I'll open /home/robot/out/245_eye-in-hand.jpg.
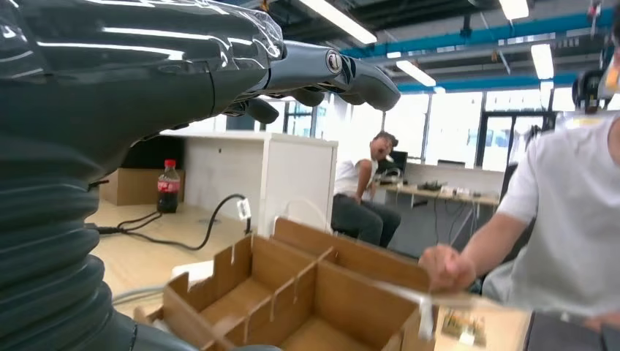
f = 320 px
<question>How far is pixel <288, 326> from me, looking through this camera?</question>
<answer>Seen from the camera, pixel <288, 326> lies at a depth of 250 millimeters.</answer>
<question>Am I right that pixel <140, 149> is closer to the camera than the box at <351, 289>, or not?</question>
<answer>no</answer>
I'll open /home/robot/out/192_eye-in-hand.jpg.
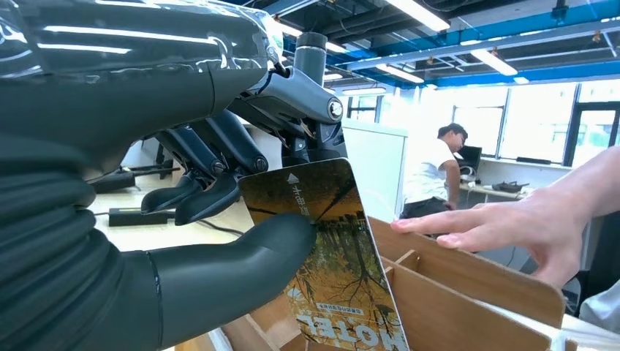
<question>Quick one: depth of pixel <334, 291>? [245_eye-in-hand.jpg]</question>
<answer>Measured from the camera, pixel <334, 291> is 253 millimeters away.</answer>
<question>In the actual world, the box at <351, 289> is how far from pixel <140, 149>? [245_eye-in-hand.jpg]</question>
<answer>The actual distance between the box at <351, 289> and pixel <140, 149> is close to 902 millimeters.</answer>
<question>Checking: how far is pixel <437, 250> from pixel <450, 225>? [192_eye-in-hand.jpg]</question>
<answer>The distance from pixel <437, 250> to pixel <450, 225> is 37 millimeters.</answer>
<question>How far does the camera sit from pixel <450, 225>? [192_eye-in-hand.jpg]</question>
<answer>Along the camera's viewing axis, pixel <450, 225> is 245 millimeters out.</answer>
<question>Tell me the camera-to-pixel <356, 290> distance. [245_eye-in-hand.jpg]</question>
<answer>Pixel <356, 290> is at a depth of 237 millimeters.</answer>
